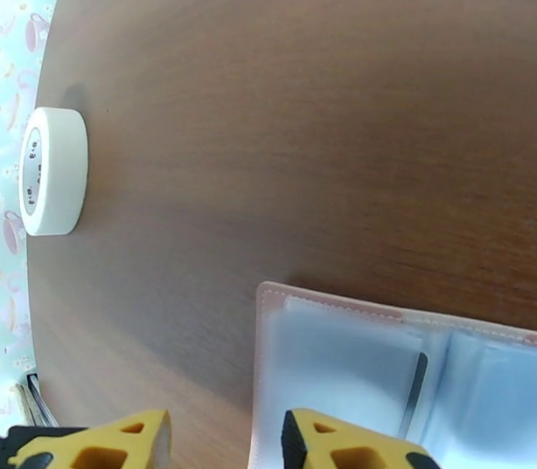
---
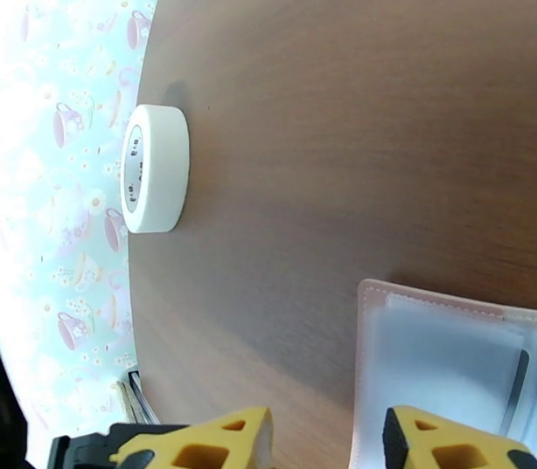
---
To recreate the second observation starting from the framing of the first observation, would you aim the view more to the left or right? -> left
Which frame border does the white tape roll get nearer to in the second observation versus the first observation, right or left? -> right
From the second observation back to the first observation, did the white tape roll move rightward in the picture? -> no
